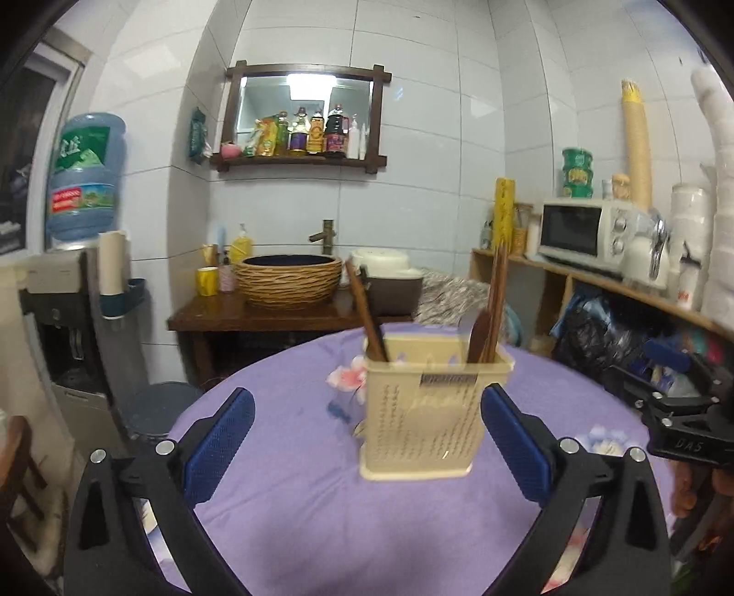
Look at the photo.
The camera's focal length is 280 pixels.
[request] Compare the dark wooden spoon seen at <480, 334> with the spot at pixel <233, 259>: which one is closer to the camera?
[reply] The dark wooden spoon seen at <480, 334>, I think.
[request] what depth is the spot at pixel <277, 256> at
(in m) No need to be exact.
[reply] Approximately 1.09 m.
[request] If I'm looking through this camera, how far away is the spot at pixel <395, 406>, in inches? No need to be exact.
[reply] The camera is 10 in from the spot at pixel <395, 406>.
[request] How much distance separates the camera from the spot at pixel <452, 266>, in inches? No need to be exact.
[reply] Approximately 55 in.
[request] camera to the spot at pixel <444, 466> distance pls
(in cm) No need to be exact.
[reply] 28 cm from the camera.
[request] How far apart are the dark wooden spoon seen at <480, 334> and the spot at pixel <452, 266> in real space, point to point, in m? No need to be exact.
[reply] Around 1.23 m, point to point.
